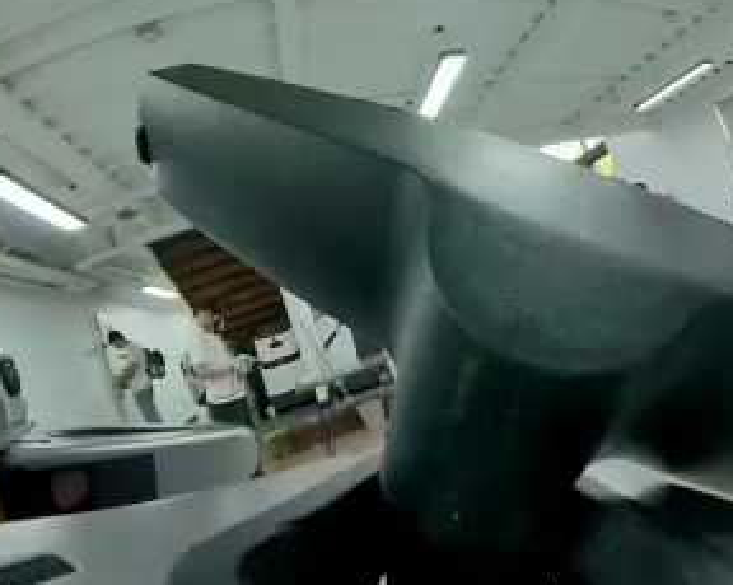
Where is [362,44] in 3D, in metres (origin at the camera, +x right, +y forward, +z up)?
(-0.097, 2.385, 1.688)

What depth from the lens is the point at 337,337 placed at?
175.86 inches

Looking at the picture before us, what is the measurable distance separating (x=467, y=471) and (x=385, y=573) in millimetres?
46

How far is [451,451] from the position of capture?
0.222ft

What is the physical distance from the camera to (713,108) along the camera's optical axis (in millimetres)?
3403

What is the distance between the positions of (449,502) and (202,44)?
8.761 feet

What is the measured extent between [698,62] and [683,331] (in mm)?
4711

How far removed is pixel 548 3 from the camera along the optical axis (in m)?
2.12

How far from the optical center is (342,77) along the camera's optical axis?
2.73 m

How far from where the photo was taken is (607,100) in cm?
373.2

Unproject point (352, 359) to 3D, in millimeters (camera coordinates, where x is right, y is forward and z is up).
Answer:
(-167, 4367, -754)

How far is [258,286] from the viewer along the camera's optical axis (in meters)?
4.62

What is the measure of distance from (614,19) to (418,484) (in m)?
3.75

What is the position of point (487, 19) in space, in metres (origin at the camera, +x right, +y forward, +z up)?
(0.766, 2.271, 1.964)

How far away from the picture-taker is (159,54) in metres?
2.02

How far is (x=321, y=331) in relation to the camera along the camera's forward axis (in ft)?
14.67

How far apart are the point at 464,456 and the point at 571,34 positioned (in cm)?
362.5

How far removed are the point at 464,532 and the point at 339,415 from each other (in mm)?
4231
